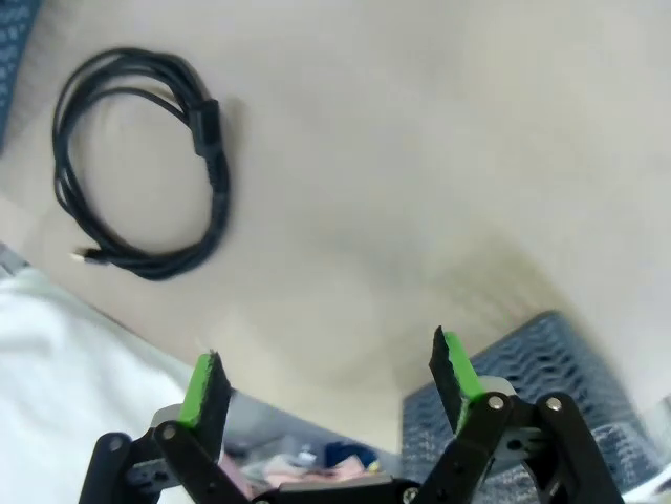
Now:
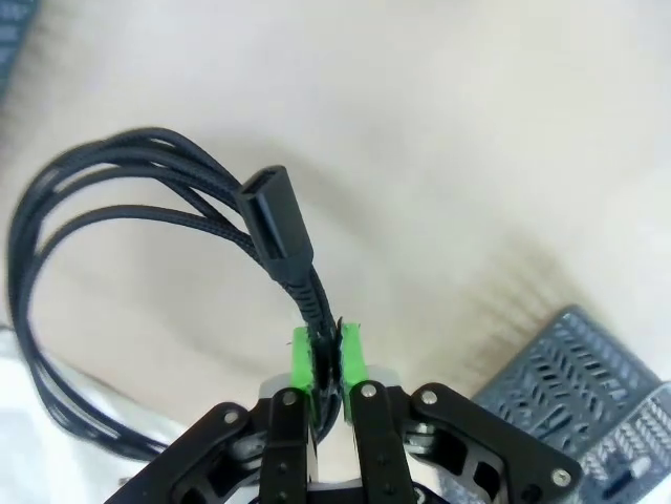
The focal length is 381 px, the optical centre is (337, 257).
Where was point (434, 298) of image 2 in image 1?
[410, 287]
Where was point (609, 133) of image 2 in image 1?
[614, 155]
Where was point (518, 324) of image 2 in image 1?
[493, 320]
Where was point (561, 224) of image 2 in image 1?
[547, 236]
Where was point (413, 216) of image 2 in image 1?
[393, 215]
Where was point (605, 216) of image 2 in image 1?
[597, 234]
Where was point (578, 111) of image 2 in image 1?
[580, 129]
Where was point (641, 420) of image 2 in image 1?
hidden
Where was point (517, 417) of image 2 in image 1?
hidden
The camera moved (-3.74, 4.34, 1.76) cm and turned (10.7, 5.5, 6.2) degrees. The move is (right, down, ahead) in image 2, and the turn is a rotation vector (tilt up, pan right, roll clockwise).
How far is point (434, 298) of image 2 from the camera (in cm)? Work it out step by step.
Match in image 1: (410, 287)
Lens distortion: small
Corrected for the turn = (410, 287) rotated by (-10.7, -5.5, -6.2) degrees = (381, 353)
Shift in y = 353 − 298 = 55 px
Pixels from centre = 353 − 257 = 96 px
Depth = (focal length × move down − pixels from centre × move ahead) ÷ shift = (381 × 4.34 − 96 × 1.76) ÷ 55 = (1653.54 − 168.96) ÷ 55 = 1484.58 ÷ 55 = 27.0 cm
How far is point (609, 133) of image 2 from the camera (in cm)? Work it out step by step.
Match in image 1: (614, 155)
Lens distortion: too large to triangulate
Estimated depth ≈ 22.6 cm
